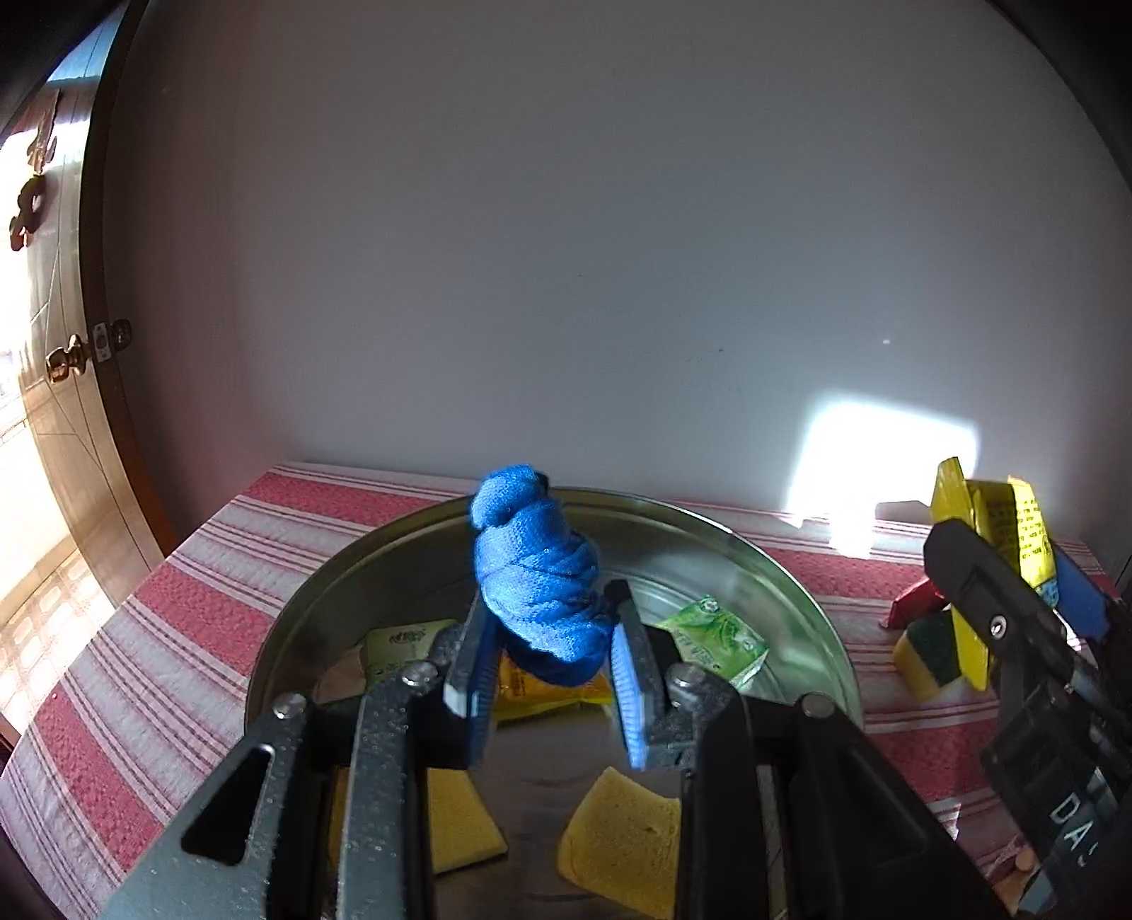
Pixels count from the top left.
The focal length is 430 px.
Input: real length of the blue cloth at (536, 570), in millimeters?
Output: 58 millimeters
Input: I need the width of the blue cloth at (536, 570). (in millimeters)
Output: 30 millimeters
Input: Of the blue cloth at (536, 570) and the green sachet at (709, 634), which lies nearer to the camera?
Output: The blue cloth
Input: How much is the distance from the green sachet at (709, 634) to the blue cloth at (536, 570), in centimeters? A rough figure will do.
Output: 15 centimeters
